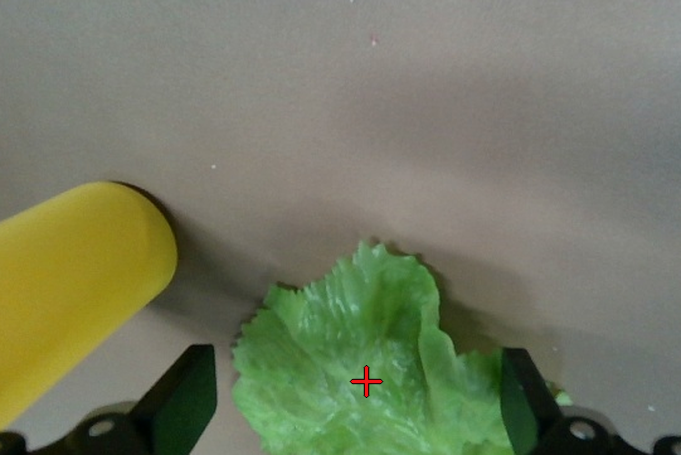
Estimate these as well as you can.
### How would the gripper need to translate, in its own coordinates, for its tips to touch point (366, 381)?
Right 0.1in, then down 0.2in, then back 0.3in

